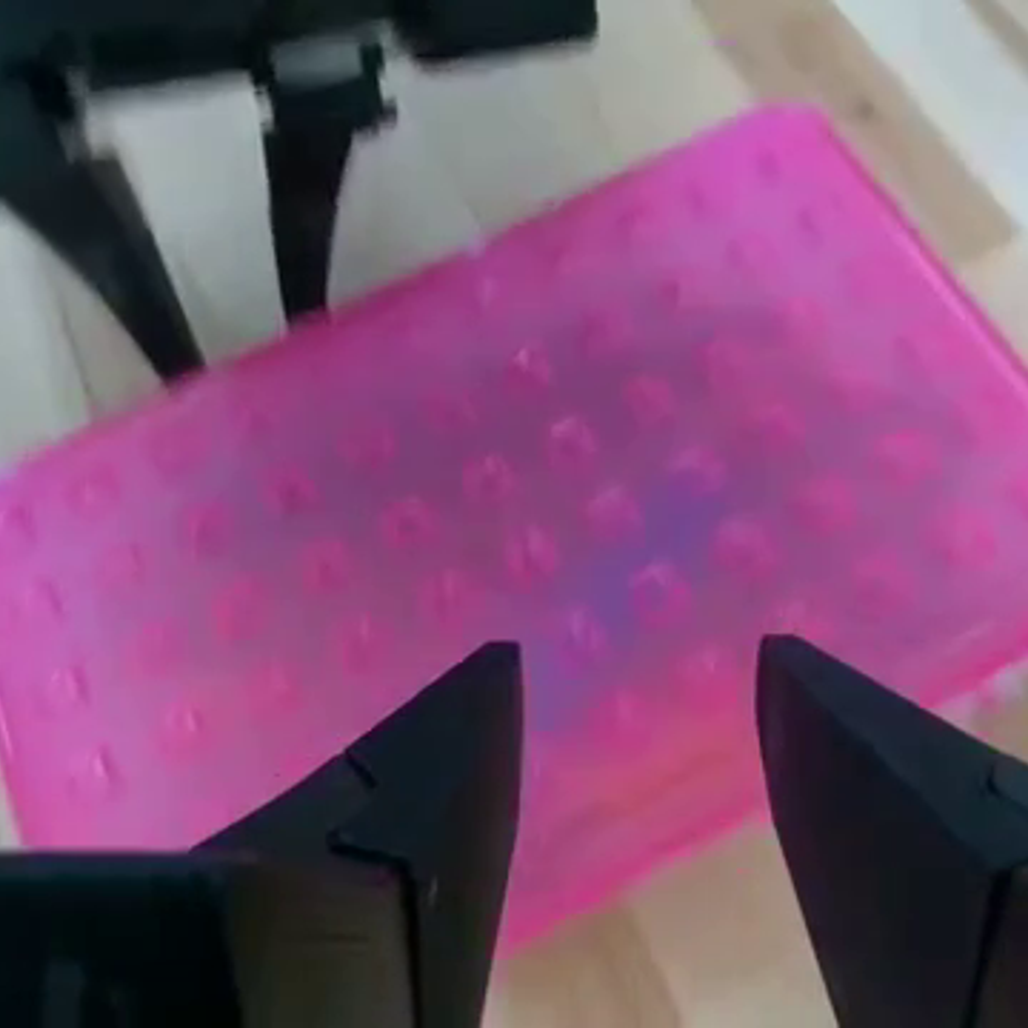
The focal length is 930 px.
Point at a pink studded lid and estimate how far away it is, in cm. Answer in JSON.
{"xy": [678, 432], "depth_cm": 17.3}
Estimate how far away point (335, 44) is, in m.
0.195
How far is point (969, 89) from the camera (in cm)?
27.9
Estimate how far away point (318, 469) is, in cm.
17.7
